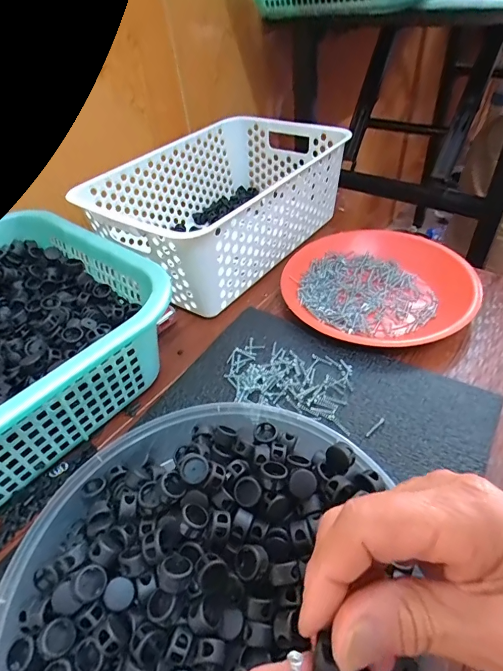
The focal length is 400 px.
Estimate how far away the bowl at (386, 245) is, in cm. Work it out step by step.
Edges: (279, 288), (482, 288)
Physical span ≈ 21.5 cm
Apparent span = 482 − 279 = 203 px
Depth = focal length × physical span ÷ apparent span = 400 × 21.5 ÷ 203 = 42.4 cm
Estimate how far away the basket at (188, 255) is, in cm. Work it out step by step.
Edges: (171, 283), (350, 132)
Physical span ≈ 29.5 cm
Apparent span = √((350 − 171)² + (283 − 132)²) = 234 px
Depth = focal length × physical span ÷ apparent span = 400 × 29.5 ÷ 234 = 50.4 cm
